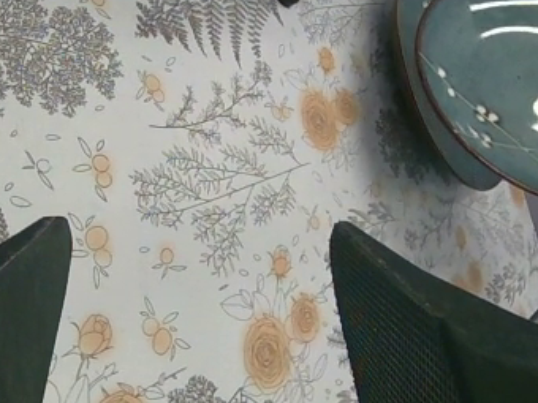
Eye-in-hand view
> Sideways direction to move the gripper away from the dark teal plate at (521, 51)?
left
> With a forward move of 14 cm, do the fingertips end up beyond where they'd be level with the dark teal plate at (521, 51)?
No.
